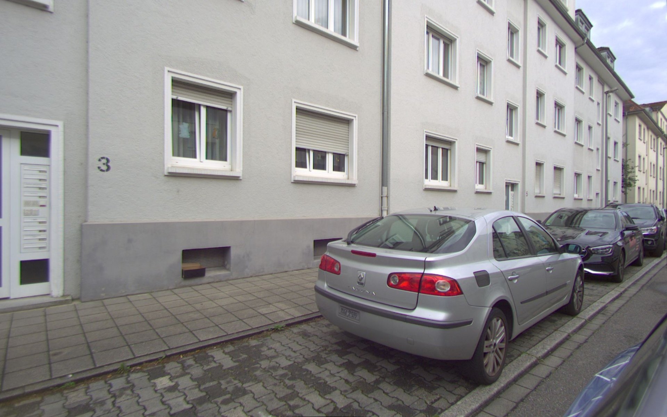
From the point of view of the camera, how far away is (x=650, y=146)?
126 feet

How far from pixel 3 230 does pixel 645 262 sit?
12856mm

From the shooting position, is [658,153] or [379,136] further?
[658,153]

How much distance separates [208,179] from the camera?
582 cm

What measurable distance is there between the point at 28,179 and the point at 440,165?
372 inches

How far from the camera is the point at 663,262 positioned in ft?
30.6

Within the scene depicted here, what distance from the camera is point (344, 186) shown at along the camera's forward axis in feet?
25.8

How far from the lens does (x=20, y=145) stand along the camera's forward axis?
14.7ft

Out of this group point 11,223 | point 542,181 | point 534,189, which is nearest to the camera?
point 11,223

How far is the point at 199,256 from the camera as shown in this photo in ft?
19.2

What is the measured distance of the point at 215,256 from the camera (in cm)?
607

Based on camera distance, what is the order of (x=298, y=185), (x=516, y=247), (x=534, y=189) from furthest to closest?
(x=534, y=189)
(x=298, y=185)
(x=516, y=247)

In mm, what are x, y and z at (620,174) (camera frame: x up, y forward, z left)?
(2254, 27297, -23074)

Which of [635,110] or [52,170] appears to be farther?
[635,110]

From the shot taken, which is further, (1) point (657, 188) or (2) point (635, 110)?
(1) point (657, 188)

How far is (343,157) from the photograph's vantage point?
27.5 feet

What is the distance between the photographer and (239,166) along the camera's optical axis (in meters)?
6.18

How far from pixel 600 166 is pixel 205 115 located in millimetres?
26967

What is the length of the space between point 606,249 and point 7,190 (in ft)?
32.1

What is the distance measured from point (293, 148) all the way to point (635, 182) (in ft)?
131

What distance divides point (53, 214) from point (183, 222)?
5.33ft

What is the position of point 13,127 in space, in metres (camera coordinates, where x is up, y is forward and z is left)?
(0.96, 4.43, 4.06)

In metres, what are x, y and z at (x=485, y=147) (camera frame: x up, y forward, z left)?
(1.92, 12.01, -5.44)
